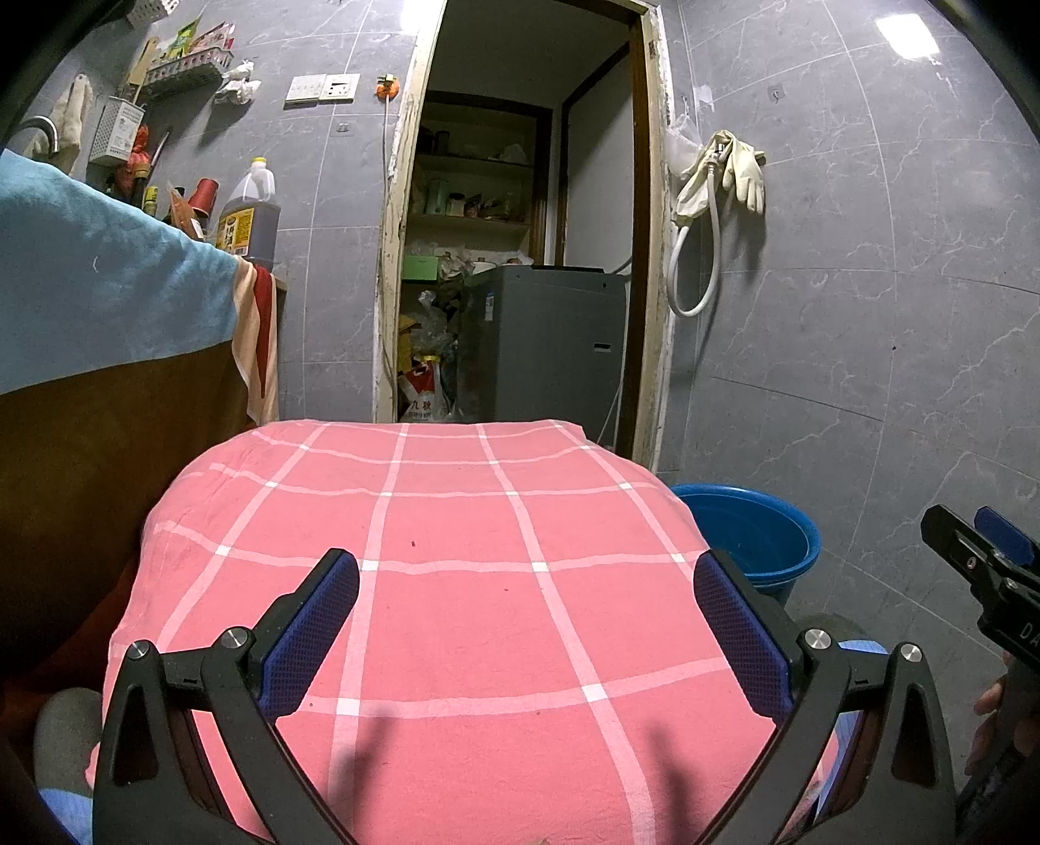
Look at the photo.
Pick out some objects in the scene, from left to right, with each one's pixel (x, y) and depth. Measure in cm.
- plastic jug: [247, 225], 50.0 cm
- green box: [415, 268], 180.1 cm
- pink checkered cloth: [525, 652], 17.2 cm
- gray washing machine: [535, 343], 129.6 cm
- white rubber glove: [691, 201], 81.3 cm
- white rubber glove: [742, 171], 68.3 cm
- blue plastic bucket: [772, 541], 51.8 cm

